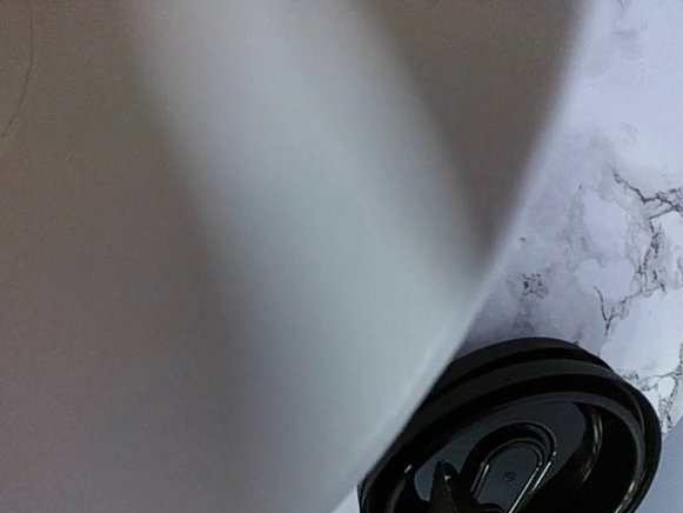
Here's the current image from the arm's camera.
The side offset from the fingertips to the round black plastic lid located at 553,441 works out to 56 millimeters right.
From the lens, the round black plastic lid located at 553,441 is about 109 millimeters away.
